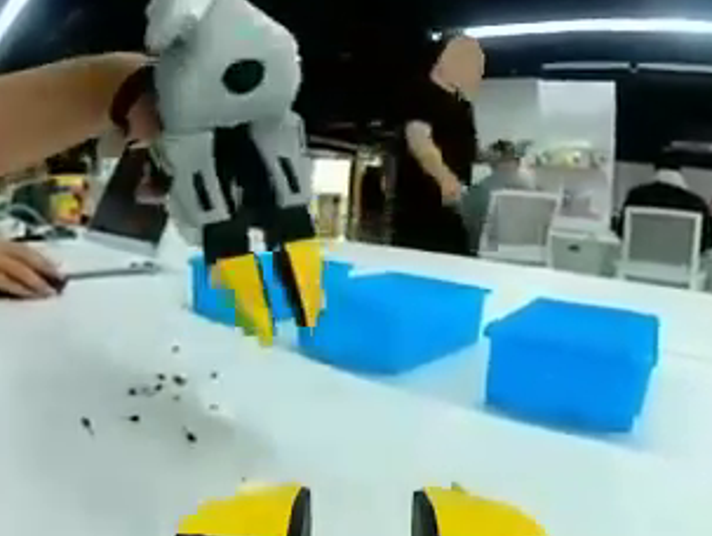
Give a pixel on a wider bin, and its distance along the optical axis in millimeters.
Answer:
(402, 318), 376 millimeters

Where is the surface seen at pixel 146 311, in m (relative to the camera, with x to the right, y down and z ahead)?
(-0.231, 0.049, 0.513)

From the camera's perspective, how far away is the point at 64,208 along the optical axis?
110.9 cm

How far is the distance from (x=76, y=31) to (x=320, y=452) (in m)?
5.34

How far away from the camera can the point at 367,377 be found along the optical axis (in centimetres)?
37.3

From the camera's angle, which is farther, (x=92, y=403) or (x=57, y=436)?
(x=92, y=403)

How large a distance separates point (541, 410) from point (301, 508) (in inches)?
9.70

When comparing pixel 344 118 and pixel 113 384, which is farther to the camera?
pixel 344 118

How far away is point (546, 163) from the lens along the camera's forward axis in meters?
3.89

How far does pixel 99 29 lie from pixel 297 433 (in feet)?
17.00

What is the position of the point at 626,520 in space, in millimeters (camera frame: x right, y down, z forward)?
(125, 118, 184)

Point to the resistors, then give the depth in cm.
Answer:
(177, 382), 33.0 cm

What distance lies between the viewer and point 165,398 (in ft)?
0.98

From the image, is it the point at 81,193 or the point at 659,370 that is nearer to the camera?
the point at 659,370

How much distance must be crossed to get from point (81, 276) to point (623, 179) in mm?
4728

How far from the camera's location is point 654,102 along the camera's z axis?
4.12 metres

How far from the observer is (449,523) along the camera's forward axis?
0.09m

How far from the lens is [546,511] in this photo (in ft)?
0.65

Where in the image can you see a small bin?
(212, 290)

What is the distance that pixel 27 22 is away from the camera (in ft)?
12.08
